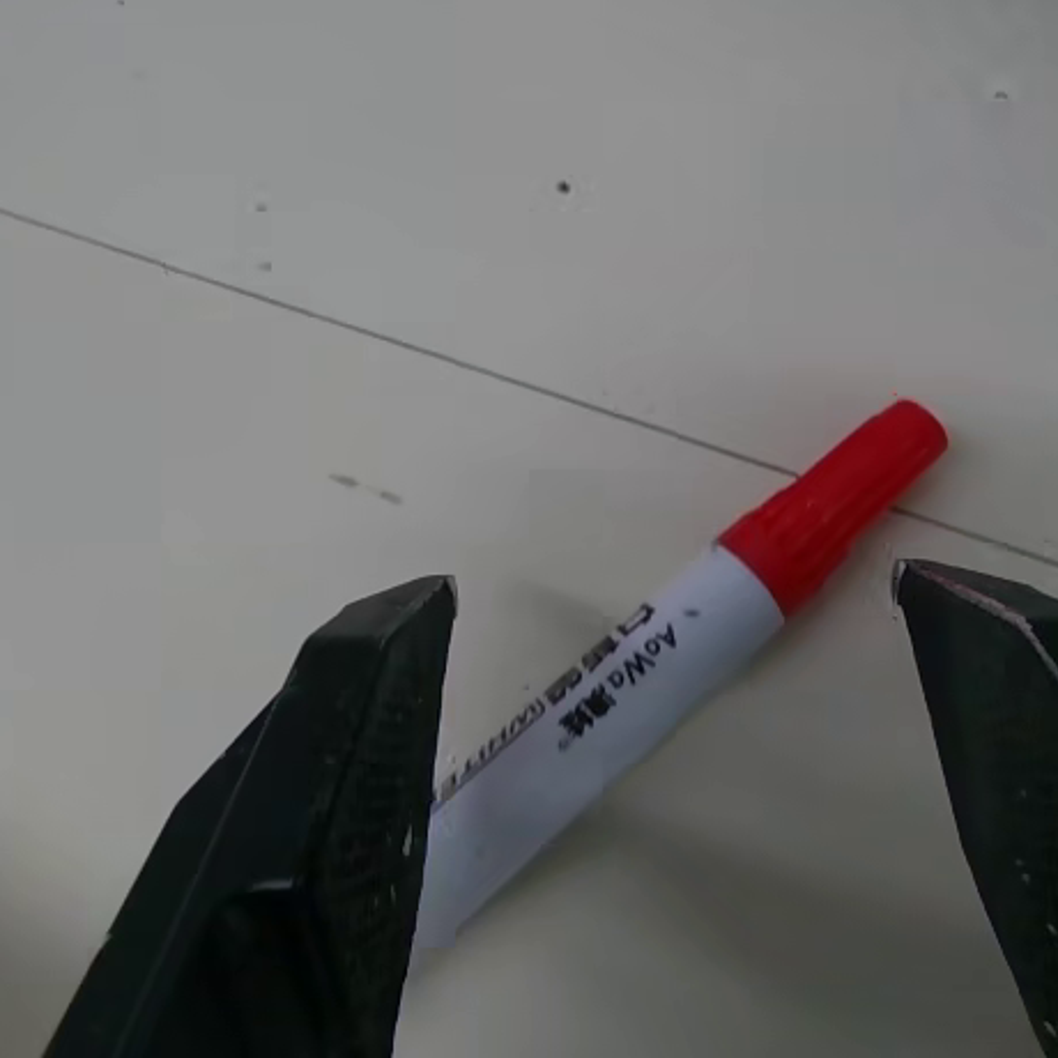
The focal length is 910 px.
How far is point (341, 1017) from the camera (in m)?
0.064
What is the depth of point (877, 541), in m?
0.131
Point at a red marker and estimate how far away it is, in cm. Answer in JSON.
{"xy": [606, 714], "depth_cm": 11.0}
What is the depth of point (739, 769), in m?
0.119
